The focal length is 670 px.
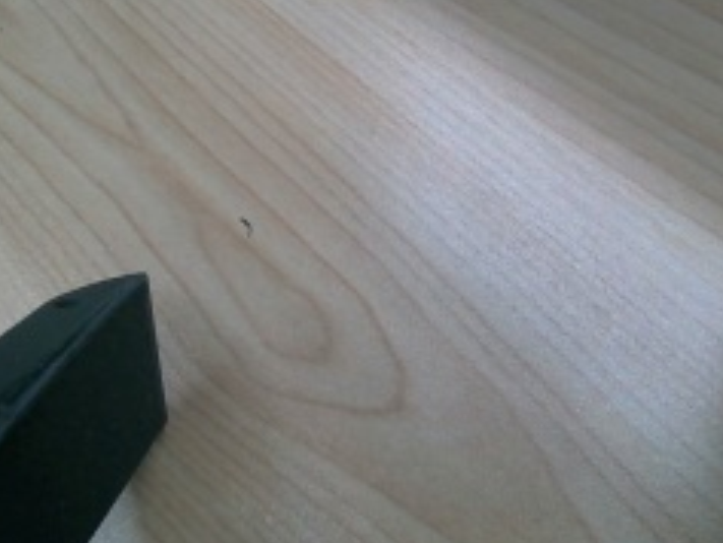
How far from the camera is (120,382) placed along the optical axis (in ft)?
0.242

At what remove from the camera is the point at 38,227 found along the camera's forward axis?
4.32 inches

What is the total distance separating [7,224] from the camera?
110 millimetres

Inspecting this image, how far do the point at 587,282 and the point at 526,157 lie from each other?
2.4cm

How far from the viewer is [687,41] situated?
118 millimetres

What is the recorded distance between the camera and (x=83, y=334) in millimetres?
68

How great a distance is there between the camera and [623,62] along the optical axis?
116 millimetres

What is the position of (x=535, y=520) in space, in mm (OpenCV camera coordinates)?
(23, 32, 86)

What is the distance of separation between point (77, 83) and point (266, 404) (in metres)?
0.070

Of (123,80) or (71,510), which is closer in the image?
(71,510)

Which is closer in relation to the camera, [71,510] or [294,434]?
[71,510]

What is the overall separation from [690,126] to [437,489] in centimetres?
7.5

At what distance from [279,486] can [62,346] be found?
3.7 cm

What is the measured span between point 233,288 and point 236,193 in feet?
0.055

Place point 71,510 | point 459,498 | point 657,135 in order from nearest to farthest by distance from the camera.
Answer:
1. point 71,510
2. point 459,498
3. point 657,135

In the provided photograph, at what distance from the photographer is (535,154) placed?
0.109m

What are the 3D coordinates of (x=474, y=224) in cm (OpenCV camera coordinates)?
(1.8, -0.8, 10.4)

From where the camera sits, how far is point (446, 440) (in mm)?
91

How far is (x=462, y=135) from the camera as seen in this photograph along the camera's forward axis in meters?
0.112

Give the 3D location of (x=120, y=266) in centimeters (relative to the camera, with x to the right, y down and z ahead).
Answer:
(-3.7, -0.1, 10.6)

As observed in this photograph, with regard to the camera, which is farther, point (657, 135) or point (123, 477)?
point (657, 135)

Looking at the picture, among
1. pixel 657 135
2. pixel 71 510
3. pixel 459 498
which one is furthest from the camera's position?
pixel 657 135

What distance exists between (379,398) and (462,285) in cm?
2.1
